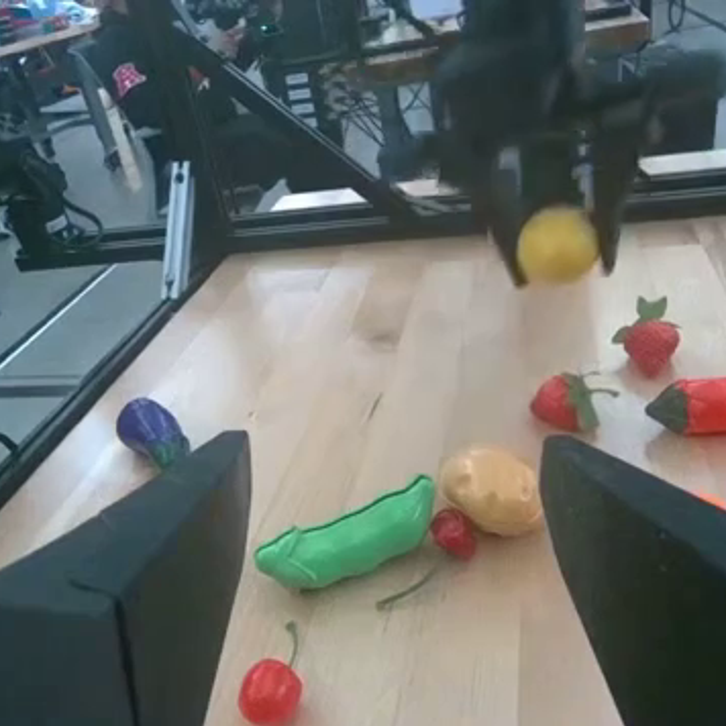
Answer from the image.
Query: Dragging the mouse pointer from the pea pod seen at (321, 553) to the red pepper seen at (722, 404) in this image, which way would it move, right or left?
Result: right
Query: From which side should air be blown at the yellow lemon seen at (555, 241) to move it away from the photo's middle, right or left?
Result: left
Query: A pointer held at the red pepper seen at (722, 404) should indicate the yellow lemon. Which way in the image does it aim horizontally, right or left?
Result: left
